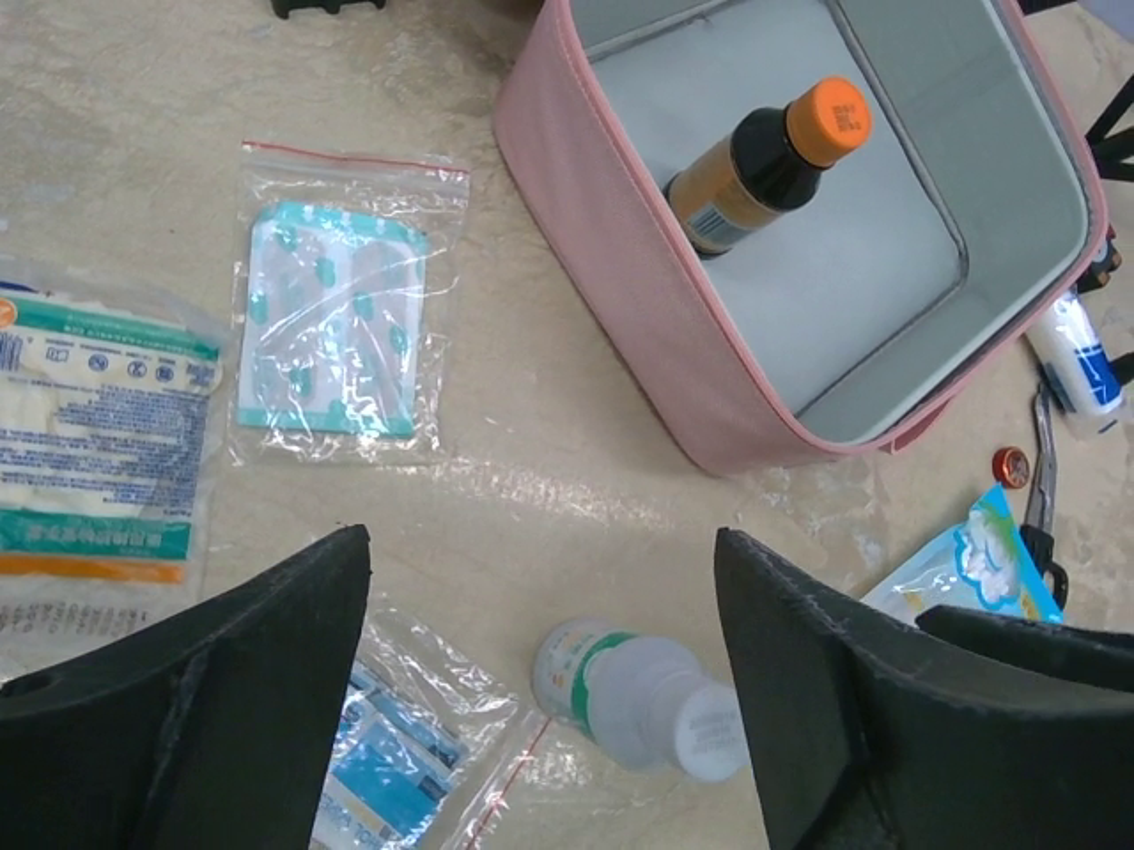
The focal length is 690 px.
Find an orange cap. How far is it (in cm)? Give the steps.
Pixel: (828, 119)
Edge pixels: (793, 144), (864, 97)
Apparent span = √((864 − 793)² + (144 − 97)²) = 85 px
True span ≈ 3.2 cm
Distance = focal length × true span / apparent span = 690 × 3.2 / 85 = 26.0 cm
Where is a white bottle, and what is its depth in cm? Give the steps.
Pixel: (640, 695)
Edge pixels: (609, 754), (683, 648)
Apparent span = √((683 − 609)² + (754 − 648)²) = 129 px
True span ≈ 4.3 cm
Distance = focal length × true span / apparent span = 690 × 4.3 / 129 = 23.0 cm
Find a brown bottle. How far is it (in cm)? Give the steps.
Pixel: (762, 172)
Edge pixels: (746, 117), (799, 206)
Apparent span = √((799 − 746)² + (206 − 117)²) = 104 px
True span ≈ 4.2 cm
Distance = focal length × true span / apparent span = 690 × 4.2 / 104 = 27.9 cm
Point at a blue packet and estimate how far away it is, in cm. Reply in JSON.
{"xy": [978, 567], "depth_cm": 38.3}
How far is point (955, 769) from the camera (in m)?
0.06
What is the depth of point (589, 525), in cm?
30.8
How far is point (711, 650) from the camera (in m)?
0.32
